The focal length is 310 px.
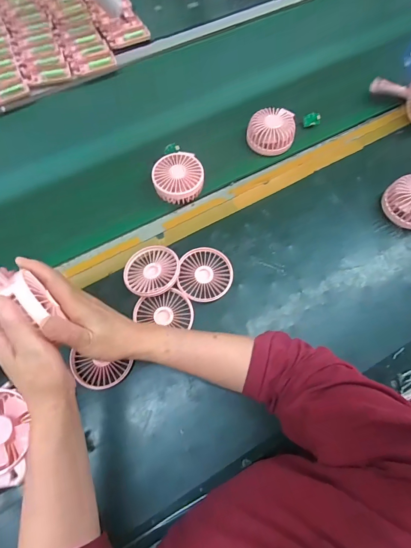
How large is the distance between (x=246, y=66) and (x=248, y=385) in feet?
1.927

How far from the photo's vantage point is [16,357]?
29.2cm

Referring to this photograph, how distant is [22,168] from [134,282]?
0.456m

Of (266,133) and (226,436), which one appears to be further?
(266,133)

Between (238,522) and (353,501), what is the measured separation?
0.334 ft

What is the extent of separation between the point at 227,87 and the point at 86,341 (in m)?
0.573

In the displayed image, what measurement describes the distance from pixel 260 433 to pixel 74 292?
11.67 inches

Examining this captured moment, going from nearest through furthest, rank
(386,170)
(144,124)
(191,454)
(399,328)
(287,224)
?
(191,454) < (399,328) < (287,224) < (386,170) < (144,124)

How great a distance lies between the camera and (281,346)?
0.384 m

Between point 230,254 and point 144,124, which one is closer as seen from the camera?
point 230,254

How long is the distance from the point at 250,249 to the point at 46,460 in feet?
1.273

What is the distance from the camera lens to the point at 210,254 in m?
0.516

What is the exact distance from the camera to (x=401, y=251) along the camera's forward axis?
1.671 feet

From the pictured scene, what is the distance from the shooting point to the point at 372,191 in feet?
1.860

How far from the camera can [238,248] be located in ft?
1.739

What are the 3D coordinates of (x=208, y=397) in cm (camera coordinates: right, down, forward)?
(0.5, 17.3, 44.2)

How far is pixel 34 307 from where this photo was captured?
0.304 m

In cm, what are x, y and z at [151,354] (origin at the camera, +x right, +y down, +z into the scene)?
(-6.1, 9.1, 35.5)

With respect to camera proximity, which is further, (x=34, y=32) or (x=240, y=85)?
(x=34, y=32)

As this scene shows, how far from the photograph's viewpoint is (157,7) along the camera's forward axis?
811 mm

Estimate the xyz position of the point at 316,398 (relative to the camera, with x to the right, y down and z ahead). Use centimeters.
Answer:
(10.7, 12.0, 30.3)

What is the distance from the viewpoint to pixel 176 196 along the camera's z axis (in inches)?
21.22

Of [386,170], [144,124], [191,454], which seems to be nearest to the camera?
[191,454]
